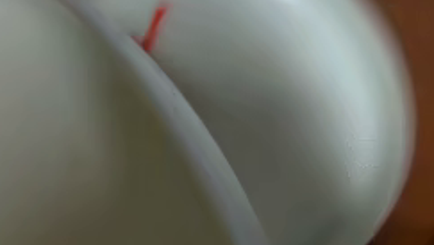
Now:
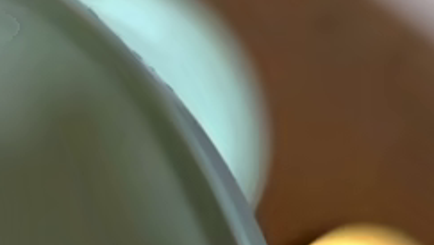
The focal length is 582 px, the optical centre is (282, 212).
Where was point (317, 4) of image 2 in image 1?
out of view
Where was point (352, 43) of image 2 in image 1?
out of view
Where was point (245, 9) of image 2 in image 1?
out of view
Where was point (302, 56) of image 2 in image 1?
out of view
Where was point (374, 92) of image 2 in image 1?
out of view
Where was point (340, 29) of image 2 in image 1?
out of view
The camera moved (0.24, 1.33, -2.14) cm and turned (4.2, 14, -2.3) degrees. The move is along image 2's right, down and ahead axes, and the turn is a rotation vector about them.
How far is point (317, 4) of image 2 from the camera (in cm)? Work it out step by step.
In image 1: out of view, so can't triangulate
Estimated depth ≈ 46.4 cm
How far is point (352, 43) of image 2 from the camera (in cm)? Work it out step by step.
In image 1: out of view, so can't triangulate
Estimated depth ≈ 47.4 cm
